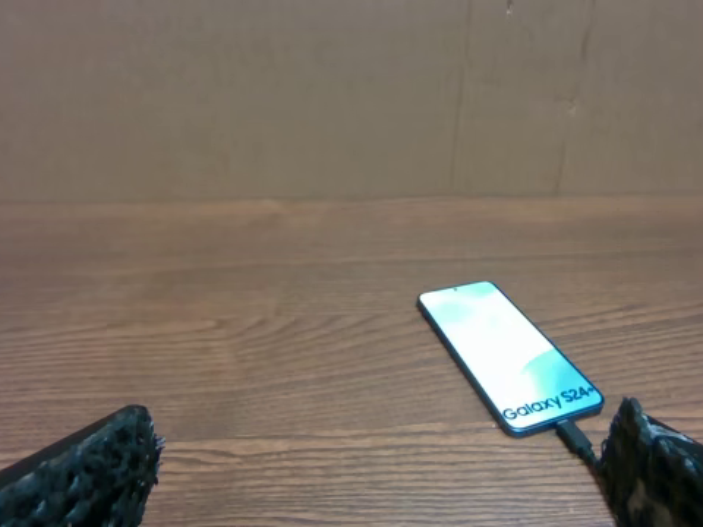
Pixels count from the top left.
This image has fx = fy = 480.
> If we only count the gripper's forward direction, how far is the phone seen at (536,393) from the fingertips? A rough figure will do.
Approximately 0.18 meters
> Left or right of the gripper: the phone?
Right
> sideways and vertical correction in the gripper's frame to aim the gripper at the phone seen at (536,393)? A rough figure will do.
0.10 meters right / 0.14 meters down
